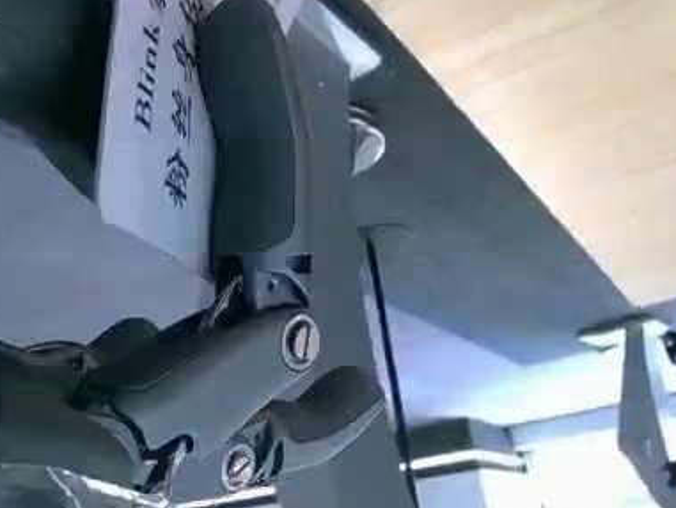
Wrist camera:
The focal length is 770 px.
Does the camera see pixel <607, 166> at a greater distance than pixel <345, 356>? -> No.
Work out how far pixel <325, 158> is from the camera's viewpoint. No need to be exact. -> 1.3 m.
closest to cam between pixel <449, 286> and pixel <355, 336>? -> Pixel <355, 336>.
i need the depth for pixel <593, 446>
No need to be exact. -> 5.4 m.
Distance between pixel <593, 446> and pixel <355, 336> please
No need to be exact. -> 4.6 m.
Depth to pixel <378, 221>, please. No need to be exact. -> 2.2 m.
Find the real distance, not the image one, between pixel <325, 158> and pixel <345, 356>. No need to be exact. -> 0.3 m.
